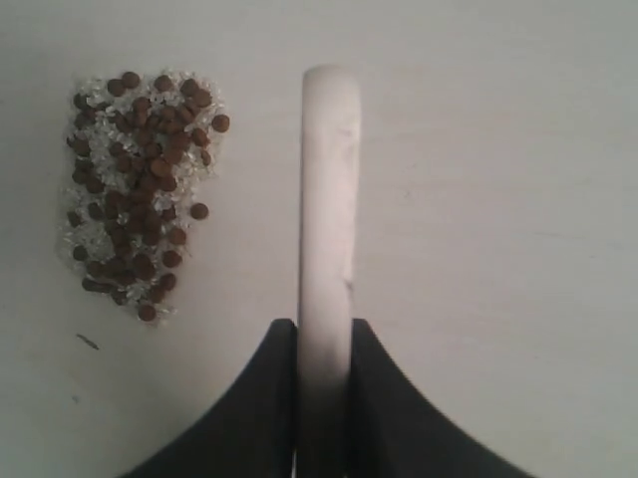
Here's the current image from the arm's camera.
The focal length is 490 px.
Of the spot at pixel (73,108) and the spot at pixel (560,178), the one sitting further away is the spot at pixel (73,108).
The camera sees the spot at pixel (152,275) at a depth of 0.227 meters.
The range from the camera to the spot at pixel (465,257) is 0.192 meters.
